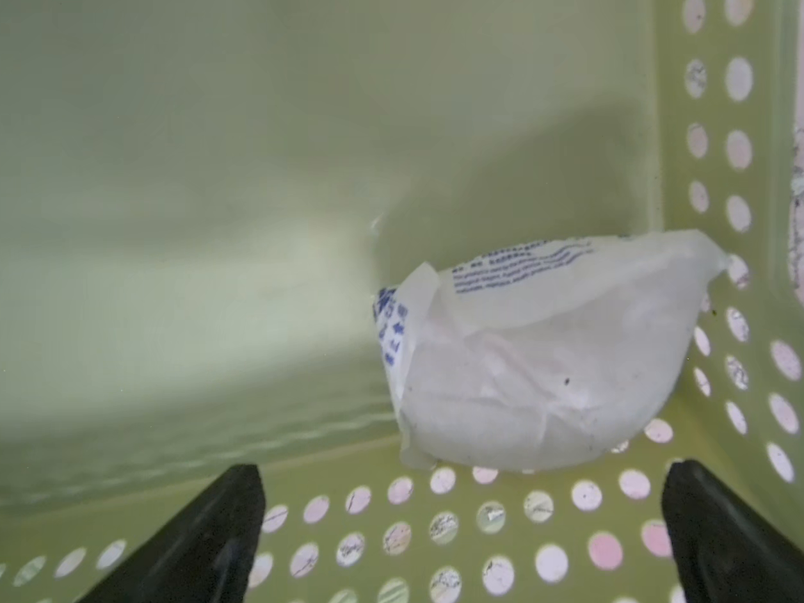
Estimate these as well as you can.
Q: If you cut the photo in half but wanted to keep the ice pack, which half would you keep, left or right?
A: right
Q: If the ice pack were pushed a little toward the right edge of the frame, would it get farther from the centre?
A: yes
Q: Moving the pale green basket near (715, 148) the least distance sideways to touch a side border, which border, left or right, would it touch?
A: right
